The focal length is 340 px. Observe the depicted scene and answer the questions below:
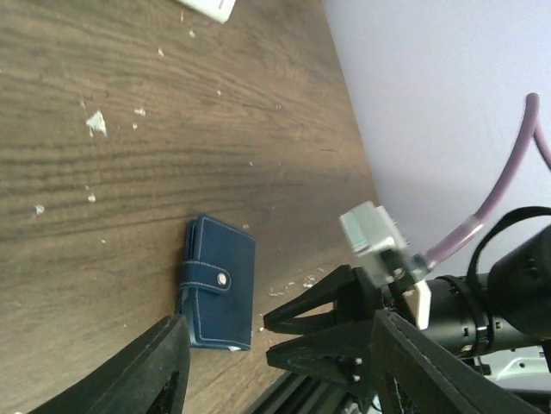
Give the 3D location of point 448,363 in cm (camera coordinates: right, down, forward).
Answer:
(3.2, 2.9, 6.3)

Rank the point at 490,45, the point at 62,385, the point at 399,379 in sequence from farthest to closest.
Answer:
the point at 490,45
the point at 62,385
the point at 399,379

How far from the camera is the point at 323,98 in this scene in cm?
62.9

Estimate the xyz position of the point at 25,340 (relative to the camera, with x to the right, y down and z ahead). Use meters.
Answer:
(-0.137, 0.070, 0.180)

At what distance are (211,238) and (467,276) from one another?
20.1cm

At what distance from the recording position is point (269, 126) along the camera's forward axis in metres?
0.44

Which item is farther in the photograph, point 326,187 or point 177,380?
point 326,187

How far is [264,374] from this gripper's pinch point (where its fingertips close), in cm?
26.0

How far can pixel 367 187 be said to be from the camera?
0.71 meters

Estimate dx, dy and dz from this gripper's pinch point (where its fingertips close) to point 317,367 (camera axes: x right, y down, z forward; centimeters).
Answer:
(2.7, 7.8, 14.5)

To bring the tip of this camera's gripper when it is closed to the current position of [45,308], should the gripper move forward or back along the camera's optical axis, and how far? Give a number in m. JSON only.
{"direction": "forward", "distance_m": 0.096}

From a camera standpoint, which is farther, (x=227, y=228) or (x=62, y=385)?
(x=227, y=228)

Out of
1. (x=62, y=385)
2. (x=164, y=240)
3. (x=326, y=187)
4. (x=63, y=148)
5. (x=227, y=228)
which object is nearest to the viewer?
(x=62, y=385)

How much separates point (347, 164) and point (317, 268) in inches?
10.34

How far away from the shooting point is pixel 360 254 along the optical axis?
194 millimetres

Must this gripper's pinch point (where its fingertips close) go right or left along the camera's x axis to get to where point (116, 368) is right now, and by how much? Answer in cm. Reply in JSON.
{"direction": "left", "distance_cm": 3.1}

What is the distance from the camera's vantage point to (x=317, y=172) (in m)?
0.53

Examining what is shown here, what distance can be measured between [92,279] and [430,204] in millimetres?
702

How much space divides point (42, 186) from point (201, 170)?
139 millimetres

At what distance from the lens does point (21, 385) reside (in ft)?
0.57

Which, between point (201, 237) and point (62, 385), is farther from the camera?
point (201, 237)

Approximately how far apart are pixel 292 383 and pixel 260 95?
34.8 centimetres

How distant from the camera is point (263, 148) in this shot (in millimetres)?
421

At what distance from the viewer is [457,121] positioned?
0.70 m

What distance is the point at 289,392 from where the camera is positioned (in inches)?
13.70

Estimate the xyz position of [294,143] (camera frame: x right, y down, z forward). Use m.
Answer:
(0.022, -0.096, 0.488)

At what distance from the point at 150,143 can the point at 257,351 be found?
0.704 feet
